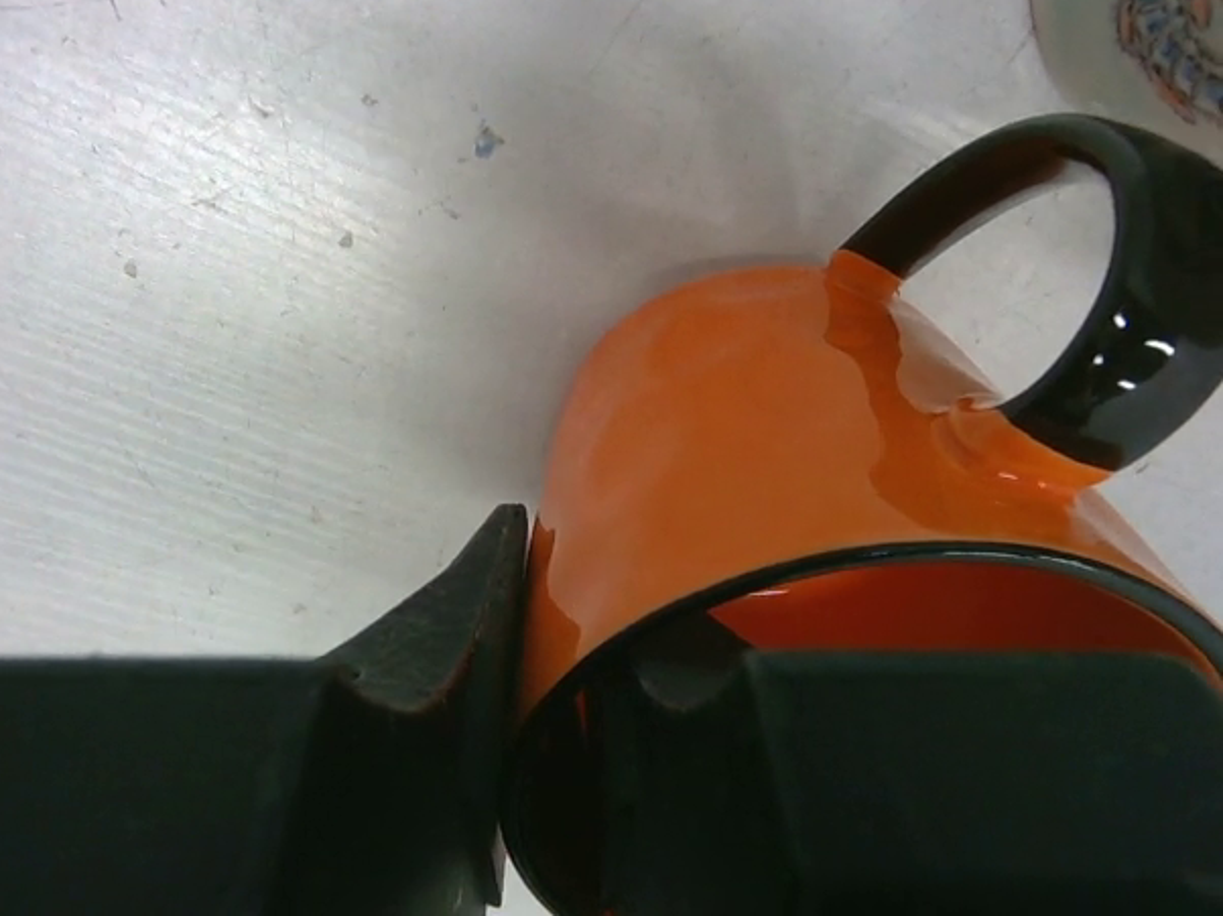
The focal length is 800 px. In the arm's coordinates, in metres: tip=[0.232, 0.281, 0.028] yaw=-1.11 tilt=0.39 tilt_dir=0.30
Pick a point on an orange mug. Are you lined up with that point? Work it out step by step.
Orange mug: at (756, 429)
Spot straight below the gripper: (553, 526)
Gap right in the image ≈ 0.021 m
Gap up in the image ≈ 0.043 m
Image right, in the arm's axes = (cos(yaw), sin(yaw)) = (cos(-1.11), sin(-1.11)) = (0.445, -0.896)
Image up, in the arm's axes = (-sin(yaw), cos(yaw)) = (0.896, 0.445)
Move = gap right × image right + gap up × image up = 0.021 × (0.445, -0.896) + 0.043 × (0.896, 0.445) = (0.048, 0.000) m
New position = tip + move = (0.232, 0.281) + (0.048, 0.000) = (0.280, 0.281) m
Length of the move = √(0.048² + 0.000²) = 0.048 m
Lined up (within 0.02 m)? 0.048 ≥ 0.02, so no
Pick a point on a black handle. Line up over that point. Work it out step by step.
Black handle: at (1122, 348)
Spot straight below the gripper: (553, 526)
Gap right in the image ≈ 0.050 m
Gap up in the image ≈ 0.059 m
Image right, in the arm's axes = (cos(yaw), sin(yaw)) = (cos(-1.11), sin(-1.11)) = (0.445, -0.896)
Image up, in the arm's axes = (-sin(yaw), cos(yaw)) = (0.896, 0.445)
Move = gap right × image right + gap up × image up = 0.050 × (0.445, -0.896) + 0.059 × (0.896, 0.445) = (0.075, -0.019) m
New position = tip + move = (0.232, 0.281) + (0.075, -0.019) = (0.307, 0.262) m
Length of the move = √(0.075² + (-0.019)²) = 0.077 m
Lined up already (within 0.02 m)? 0.077 ≥ 0.02, so no
